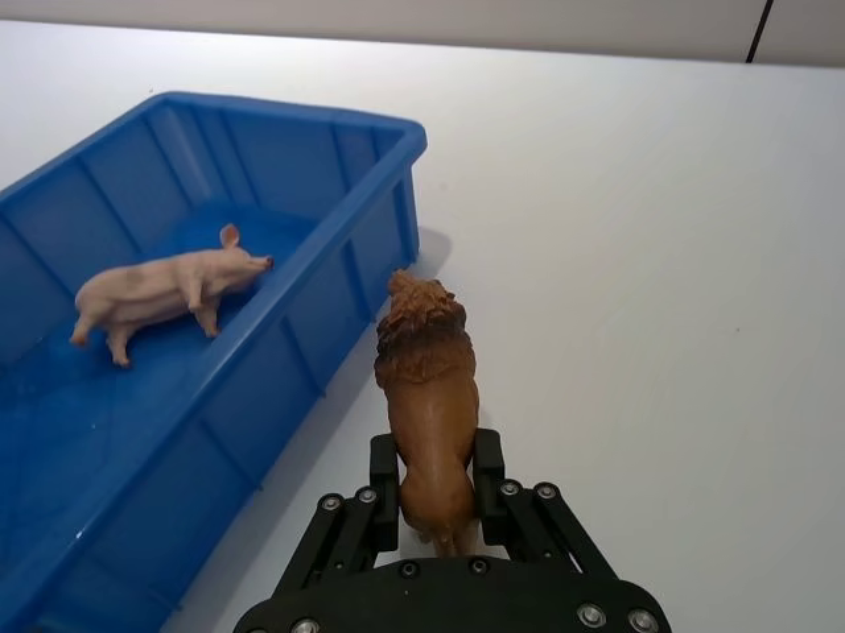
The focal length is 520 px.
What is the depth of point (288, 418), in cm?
21.2
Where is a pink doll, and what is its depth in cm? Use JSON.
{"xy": [165, 286], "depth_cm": 25.3}
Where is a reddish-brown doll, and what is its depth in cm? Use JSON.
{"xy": [425, 383], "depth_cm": 16.4}
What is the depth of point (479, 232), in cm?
30.4
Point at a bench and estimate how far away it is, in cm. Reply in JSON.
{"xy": [634, 239], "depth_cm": 28.7}
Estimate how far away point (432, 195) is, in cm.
33.4
